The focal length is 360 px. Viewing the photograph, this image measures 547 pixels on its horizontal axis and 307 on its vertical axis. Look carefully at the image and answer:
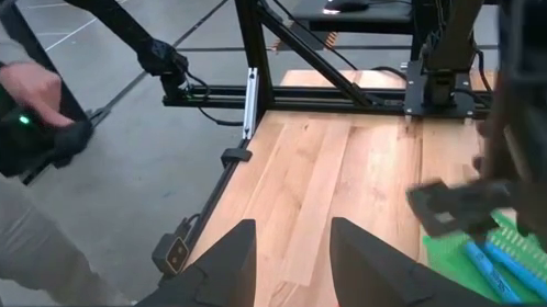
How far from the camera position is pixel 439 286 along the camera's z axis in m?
0.065

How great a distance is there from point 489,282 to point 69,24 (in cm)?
465.1

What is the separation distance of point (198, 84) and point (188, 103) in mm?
54

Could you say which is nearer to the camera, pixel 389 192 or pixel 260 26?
pixel 389 192

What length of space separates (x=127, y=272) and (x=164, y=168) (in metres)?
0.672

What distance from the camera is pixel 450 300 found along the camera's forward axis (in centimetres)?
6.0

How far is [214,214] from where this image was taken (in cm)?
60.7

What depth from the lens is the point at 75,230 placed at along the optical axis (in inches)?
69.21

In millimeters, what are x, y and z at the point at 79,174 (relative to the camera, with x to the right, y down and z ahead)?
(-1175, 130, 2101)

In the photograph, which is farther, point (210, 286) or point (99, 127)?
point (99, 127)

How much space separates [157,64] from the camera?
0.810 meters

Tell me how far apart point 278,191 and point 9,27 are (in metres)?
2.108

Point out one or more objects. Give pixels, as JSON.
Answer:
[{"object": "person", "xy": [32, 89]}]

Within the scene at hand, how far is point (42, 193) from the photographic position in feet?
6.623

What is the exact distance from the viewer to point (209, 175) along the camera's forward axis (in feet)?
6.294

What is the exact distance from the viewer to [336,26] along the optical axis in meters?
1.039

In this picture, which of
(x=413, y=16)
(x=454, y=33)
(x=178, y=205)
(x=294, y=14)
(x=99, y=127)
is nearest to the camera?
(x=454, y=33)

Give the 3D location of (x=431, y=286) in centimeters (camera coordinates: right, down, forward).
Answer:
(2.9, 2.5, 6.5)
